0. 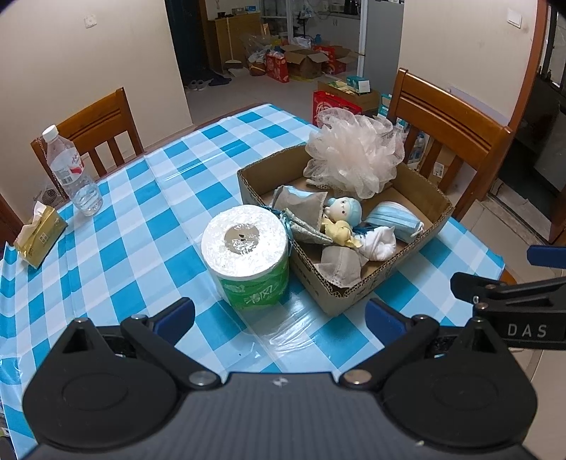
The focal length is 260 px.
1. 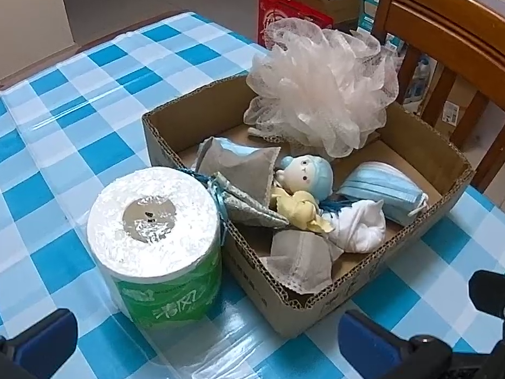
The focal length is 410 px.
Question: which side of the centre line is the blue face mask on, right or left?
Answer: right

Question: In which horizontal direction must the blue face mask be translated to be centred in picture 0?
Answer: left

